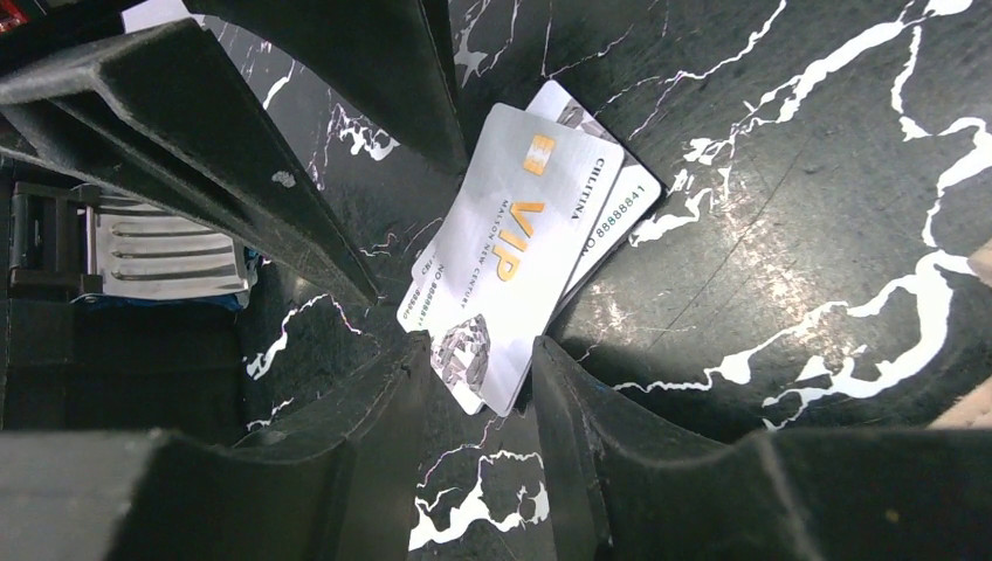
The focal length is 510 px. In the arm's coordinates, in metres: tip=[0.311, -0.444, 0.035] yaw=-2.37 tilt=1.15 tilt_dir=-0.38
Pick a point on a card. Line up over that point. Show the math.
Card: at (494, 274)
Where the gripper would land: (502, 345)
Error right in the image: about -0.003 m
Error up in the image: about 0.023 m
Image right, in the arm's axes = (cos(yaw), sin(yaw)) = (cos(-2.37), sin(-2.37)) = (-0.717, -0.697)
Image up, in the arm's axes = (-sin(yaw), cos(yaw)) = (0.697, -0.717)
Move = error right * image right + error up * image up = -0.003 * (-0.717, -0.697) + 0.023 * (0.697, -0.717) = (0.018, -0.014) m
Goal = tip + move = (0.311, -0.444) + (0.018, -0.014) = (0.329, -0.458) m
Length of the move = sqrt(0.018^2 + (-0.014)^2) = 0.023 m
Lined up before moving (within 0.02 m)? 0.023 >= 0.02, so no
